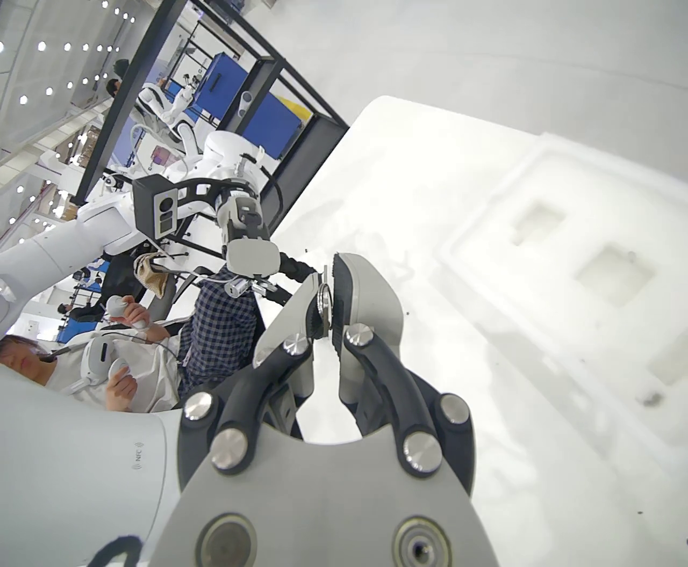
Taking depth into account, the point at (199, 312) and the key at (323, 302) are seventy-two centimetres apart.
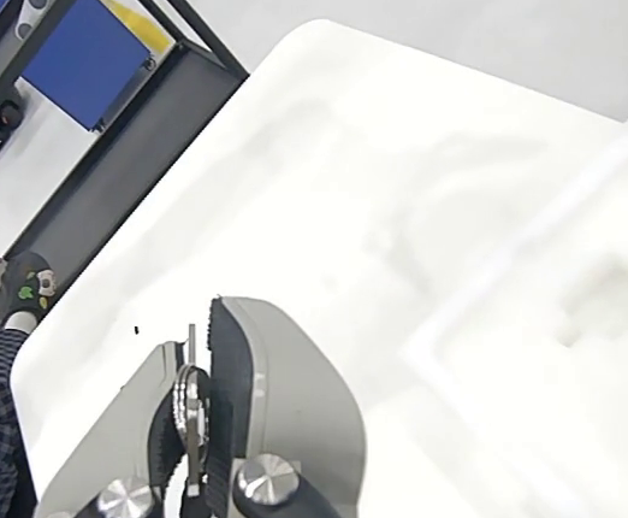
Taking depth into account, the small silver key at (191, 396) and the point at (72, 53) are two hundred twenty-five centimetres apart.
